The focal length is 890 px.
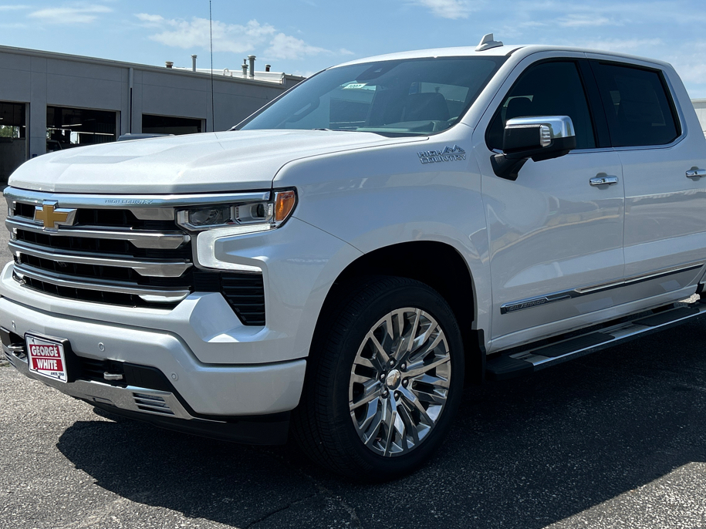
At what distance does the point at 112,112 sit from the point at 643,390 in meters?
36.2

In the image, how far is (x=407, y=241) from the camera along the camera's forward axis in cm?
382

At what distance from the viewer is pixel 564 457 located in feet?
13.5

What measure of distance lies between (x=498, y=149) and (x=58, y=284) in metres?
2.07

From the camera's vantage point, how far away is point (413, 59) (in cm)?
504

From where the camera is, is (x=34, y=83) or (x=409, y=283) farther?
(x=34, y=83)

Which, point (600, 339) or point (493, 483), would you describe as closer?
point (493, 483)

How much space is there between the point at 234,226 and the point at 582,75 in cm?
262

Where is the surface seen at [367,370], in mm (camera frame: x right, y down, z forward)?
(64, 440, 3742)

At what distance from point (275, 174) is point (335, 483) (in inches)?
54.5

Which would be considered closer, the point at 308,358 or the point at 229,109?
the point at 308,358

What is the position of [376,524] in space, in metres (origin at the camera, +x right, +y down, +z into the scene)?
(0.09, 1.00, 3.47)

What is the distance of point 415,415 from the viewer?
395cm

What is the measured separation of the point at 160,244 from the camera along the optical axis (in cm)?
346

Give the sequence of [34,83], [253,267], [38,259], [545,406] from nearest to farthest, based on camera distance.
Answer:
[253,267]
[38,259]
[545,406]
[34,83]

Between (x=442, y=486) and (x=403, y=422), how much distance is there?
1.04ft

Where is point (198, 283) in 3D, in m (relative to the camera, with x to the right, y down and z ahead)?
(-0.57, 0.07, 3.43)

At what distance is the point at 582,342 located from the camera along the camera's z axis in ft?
15.2

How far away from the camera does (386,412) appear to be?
3.81 m

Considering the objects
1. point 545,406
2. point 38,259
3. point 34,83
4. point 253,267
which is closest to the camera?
point 253,267

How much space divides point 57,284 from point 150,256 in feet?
2.00

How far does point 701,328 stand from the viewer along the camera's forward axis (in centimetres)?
720

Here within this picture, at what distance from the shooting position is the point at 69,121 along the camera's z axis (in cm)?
4310
